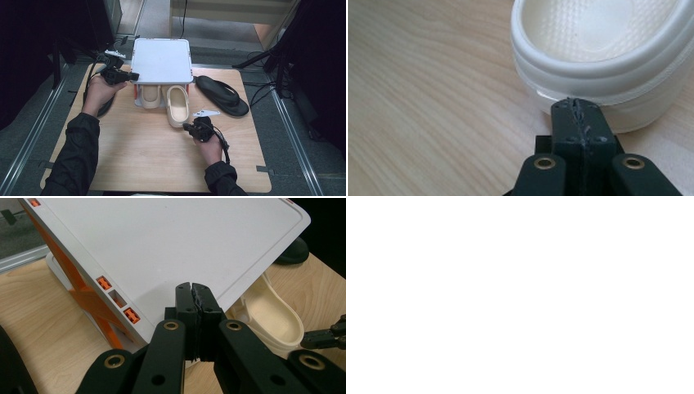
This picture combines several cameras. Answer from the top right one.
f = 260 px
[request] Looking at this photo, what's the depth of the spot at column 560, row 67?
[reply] 9.6 centimeters
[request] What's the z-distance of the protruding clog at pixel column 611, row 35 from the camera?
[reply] 12.2 centimeters
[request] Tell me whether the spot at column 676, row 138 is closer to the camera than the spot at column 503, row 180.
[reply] Yep
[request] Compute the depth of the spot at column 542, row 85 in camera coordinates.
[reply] 11.3 centimeters
